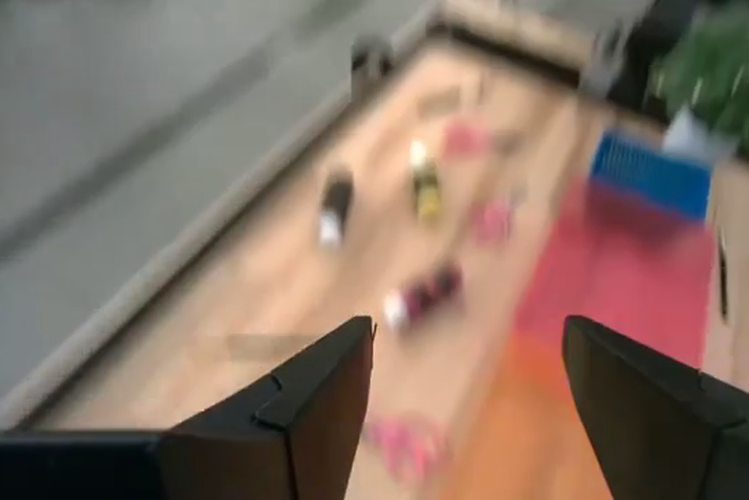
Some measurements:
quick check: the pink-handled scissors @ x=405, y=436 left or right of the tool tip Answer: From the hand's current position, the pink-handled scissors @ x=405, y=436 is to the left.
How far must I push the gripper forward so the fingertips line up with the pink-handled scissors @ x=405, y=436? Answer: Depth-wise, along the approach, the pink-handled scissors @ x=405, y=436 lies in front of the fingers by 24.7 cm.
In the wrist-mounted camera's frame, is an up or a down shift needed to point at the pink-handled scissors @ x=405, y=436? Answer: To line up on the pink-handled scissors @ x=405, y=436, the camera view shows the gripper should go down.
